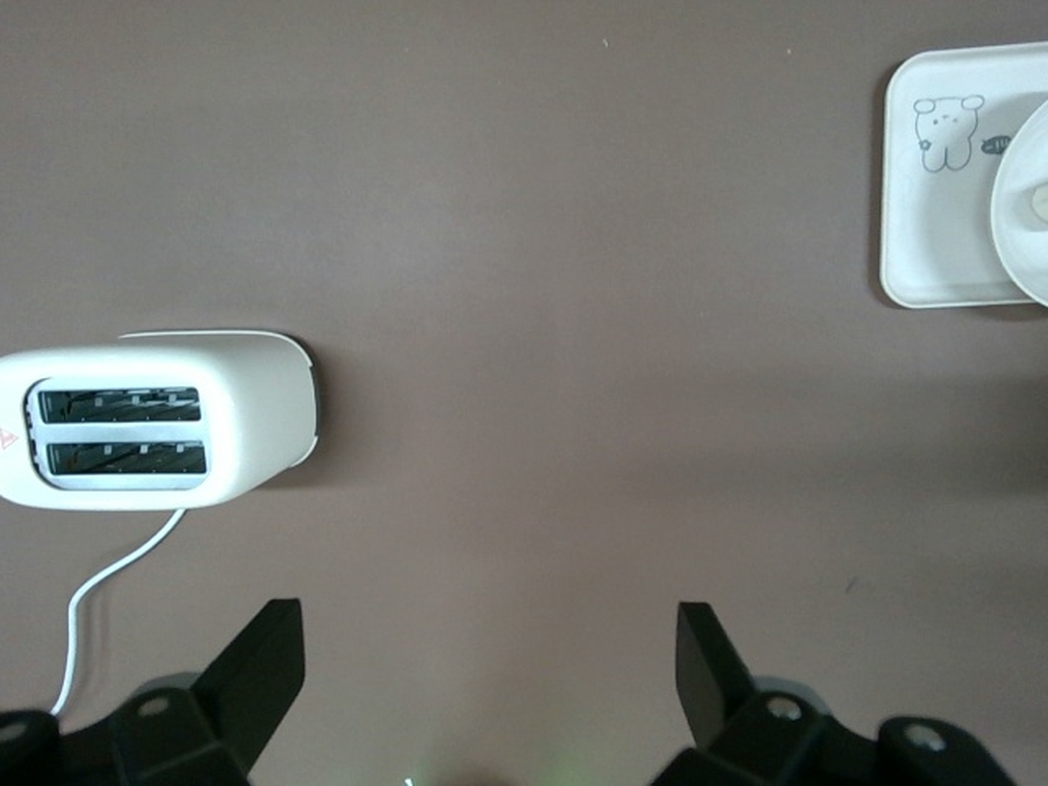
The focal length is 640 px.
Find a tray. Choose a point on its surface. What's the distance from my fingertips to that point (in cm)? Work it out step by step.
Where the fingertips would meet: pixel (489, 640), depth ≈ 16.4 cm
Tray: pixel (958, 105), depth ≈ 55.8 cm
Ahead = object depth - fingertip depth = 55.8 - 16.4 = 39.4 cm
Right of the fingertips ≈ 39.1 cm
Down from the fingertips ≈ -32.3 cm
Straight-line distance = sqrt(ahead^2 + right^2 + down^2) = sqrt(39.4^2 + 39.1^2 + (-32.3)^2) = 64.2 cm
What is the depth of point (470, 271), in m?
0.608
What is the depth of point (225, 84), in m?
0.591
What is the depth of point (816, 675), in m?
0.657
